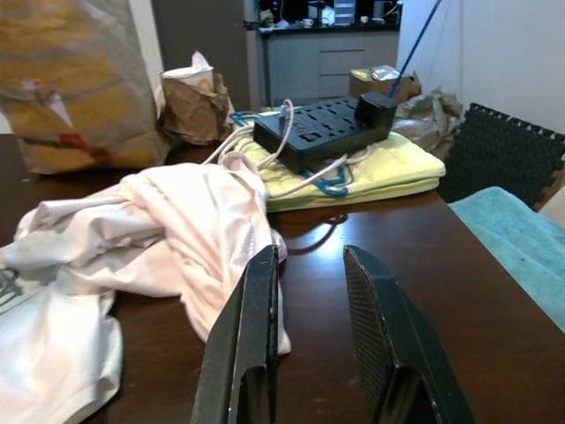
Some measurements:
pixel 207,304 depth from viewpoint: 25.3 centimetres.
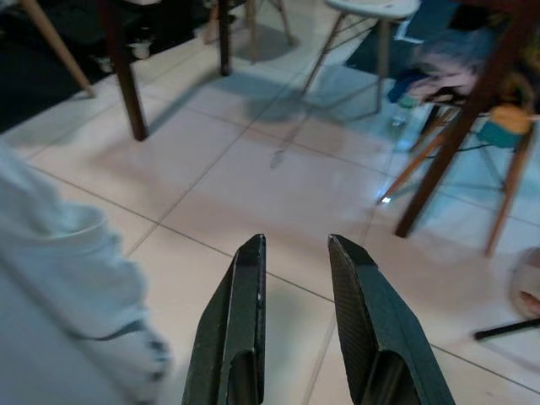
pixel 533,136 depth from viewpoint: 88.8 centimetres.
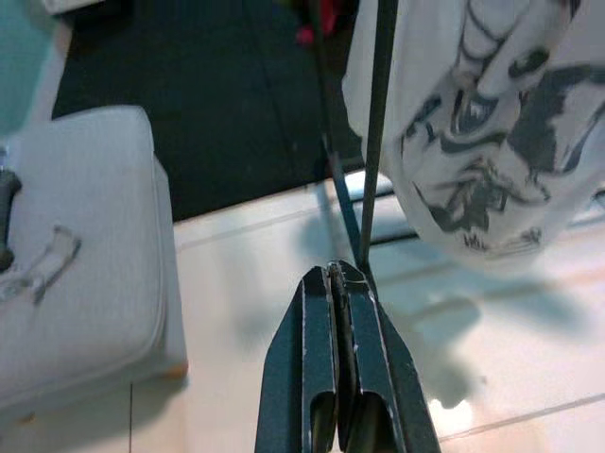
pixel 54,380 depth from viewpoint: 52.4 centimetres.
